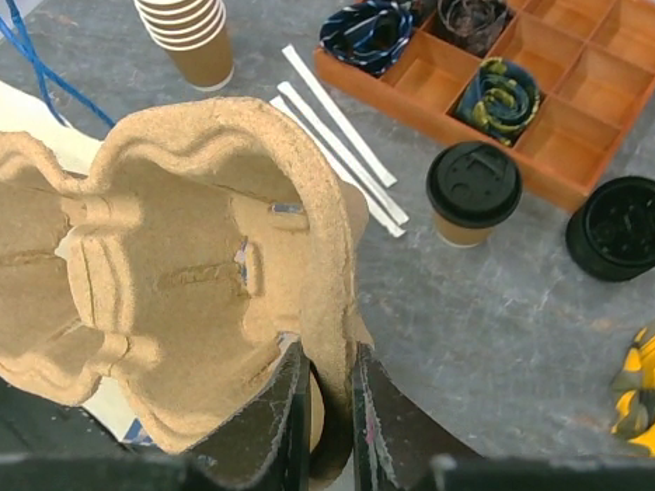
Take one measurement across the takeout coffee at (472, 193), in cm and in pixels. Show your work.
True size ≈ 8.8 cm
Opposite edges: (436, 157), (501, 222)
Apparent size = √((501 - 436)² + (222 - 157)²) = 92 px
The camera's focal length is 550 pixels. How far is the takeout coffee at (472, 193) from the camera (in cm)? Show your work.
Distance = focal length · true size / apparent size = 550 · 8.8 / 92 = 52.6 cm
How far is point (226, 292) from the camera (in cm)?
19.6
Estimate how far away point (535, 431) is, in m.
0.529
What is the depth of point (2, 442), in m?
0.564
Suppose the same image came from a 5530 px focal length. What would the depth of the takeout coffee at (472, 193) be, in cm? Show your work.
Distance = focal length · true size / apparent size = 5530 · 8.8 / 92 = 529.0 cm
